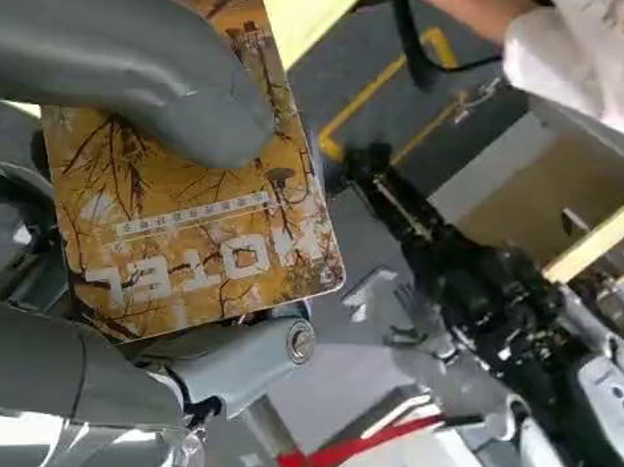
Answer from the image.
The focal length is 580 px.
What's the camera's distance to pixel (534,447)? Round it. 1.6 meters.
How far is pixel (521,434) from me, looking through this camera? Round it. 1.6 meters.
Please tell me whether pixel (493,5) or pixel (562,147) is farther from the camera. Pixel (562,147).
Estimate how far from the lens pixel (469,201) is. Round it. 3.0 meters.
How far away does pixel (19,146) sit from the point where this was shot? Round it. 1.3 meters.
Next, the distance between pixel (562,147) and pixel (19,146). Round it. 2.4 meters.
